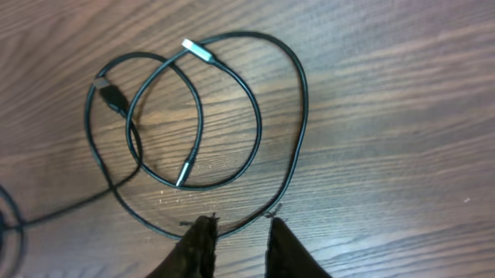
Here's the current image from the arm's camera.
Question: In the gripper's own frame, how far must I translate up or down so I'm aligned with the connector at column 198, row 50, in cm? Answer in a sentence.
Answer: In the gripper's frame, the vertical correction needed to align with the connector at column 198, row 50 is 4.9 cm up.

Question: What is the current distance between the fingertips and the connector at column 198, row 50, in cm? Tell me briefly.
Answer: roughly 18.2 cm

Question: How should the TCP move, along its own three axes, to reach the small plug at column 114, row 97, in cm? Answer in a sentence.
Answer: Move 13.6 cm to the left, 0.2 cm up and 17.8 cm forward.

